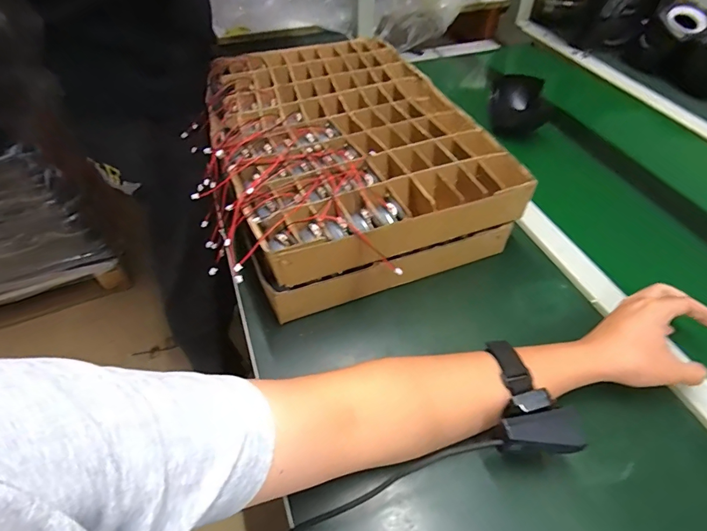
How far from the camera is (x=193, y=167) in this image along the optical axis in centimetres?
63.4

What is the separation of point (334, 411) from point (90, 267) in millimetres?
1303

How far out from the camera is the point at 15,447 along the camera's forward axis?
0.159 m

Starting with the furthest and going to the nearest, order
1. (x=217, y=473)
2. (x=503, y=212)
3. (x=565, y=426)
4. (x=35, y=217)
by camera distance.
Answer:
(x=35, y=217) → (x=503, y=212) → (x=565, y=426) → (x=217, y=473)

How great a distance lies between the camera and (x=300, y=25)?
1.012 metres

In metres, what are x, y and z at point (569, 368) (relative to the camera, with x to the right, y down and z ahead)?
(0.198, 0.094, 0.382)

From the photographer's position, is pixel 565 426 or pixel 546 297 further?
pixel 546 297

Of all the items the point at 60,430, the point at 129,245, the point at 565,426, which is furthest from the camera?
the point at 129,245

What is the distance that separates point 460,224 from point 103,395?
374 mm

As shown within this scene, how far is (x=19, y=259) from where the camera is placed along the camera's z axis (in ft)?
3.738

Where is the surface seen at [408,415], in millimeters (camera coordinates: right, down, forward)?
(45, 123, 341)

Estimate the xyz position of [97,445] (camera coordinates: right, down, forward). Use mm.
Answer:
(-113, 79, 184)

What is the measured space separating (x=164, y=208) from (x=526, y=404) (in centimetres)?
61.6

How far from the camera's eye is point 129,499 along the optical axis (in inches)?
7.61

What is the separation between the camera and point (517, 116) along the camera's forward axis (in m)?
0.727

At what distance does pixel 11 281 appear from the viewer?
119.4cm

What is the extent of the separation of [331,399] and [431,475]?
0.507 feet

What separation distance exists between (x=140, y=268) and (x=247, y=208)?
1164 millimetres

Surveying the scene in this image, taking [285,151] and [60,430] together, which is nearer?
[60,430]

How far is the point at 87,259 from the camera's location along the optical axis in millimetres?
1290

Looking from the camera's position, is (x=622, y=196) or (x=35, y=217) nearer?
(x=622, y=196)

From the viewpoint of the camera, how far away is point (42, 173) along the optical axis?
38.19 inches

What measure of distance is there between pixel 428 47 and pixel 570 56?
0.356 meters
